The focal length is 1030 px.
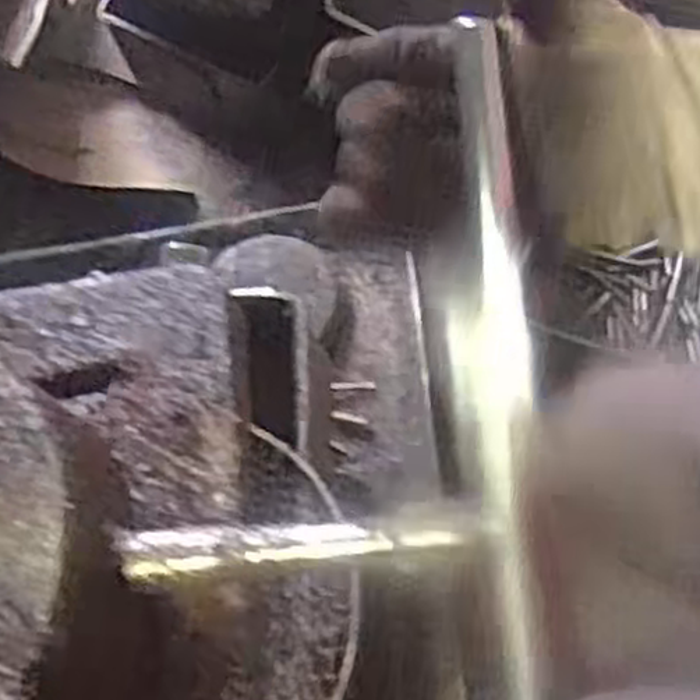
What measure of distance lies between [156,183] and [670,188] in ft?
4.522

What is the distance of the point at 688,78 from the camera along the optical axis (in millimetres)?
436

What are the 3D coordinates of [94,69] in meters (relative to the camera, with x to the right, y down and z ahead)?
(-0.451, -0.509, 1.919)

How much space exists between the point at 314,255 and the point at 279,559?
2.355 ft

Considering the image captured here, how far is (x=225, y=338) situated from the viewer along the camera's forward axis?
53.4cm

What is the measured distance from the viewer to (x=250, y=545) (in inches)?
17.99

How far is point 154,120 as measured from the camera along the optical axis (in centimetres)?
181.2

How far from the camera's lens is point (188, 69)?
1.698 meters

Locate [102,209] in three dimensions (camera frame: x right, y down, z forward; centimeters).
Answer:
(-37.6, -22.4, 169.1)

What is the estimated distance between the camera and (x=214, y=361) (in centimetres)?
53.2

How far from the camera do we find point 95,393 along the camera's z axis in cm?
53.6

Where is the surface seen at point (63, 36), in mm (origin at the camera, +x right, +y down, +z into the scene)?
(-499, -558, 1893)

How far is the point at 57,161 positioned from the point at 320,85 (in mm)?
1246

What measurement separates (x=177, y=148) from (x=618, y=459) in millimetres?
1198

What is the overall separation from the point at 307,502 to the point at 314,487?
0.039 ft

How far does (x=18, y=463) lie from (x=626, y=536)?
519mm

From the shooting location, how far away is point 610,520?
823 millimetres

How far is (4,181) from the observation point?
1601mm
